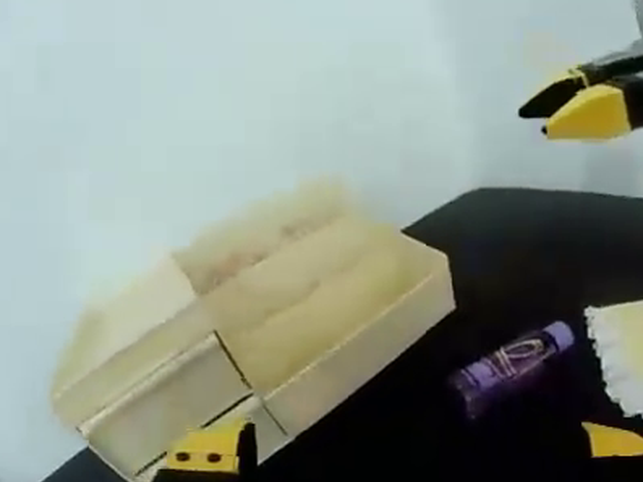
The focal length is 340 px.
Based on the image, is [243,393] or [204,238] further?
[204,238]

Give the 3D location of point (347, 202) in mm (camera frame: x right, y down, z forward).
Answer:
(32, -49, 441)

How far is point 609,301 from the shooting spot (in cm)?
23.6

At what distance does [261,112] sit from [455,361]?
376mm

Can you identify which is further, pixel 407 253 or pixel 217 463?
pixel 407 253

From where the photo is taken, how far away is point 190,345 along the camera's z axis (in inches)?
7.95

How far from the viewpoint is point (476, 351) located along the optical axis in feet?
0.865

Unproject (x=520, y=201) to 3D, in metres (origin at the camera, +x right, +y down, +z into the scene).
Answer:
(0.347, -0.078, 0.532)

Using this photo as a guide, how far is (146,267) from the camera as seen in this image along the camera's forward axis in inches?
14.86

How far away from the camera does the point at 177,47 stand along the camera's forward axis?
35.5 centimetres

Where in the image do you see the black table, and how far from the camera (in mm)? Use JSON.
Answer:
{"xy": [561, 251], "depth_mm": 346}

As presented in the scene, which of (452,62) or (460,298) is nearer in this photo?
(460,298)

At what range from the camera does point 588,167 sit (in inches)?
17.89

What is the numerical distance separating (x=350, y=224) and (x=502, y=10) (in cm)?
48.5

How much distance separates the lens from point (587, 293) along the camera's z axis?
10.33 inches

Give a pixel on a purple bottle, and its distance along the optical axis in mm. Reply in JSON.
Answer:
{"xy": [510, 367], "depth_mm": 198}

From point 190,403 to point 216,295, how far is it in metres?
0.143

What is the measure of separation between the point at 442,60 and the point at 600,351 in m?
0.598

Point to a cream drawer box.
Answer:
(246,332)

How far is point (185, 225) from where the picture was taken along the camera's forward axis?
1.306ft
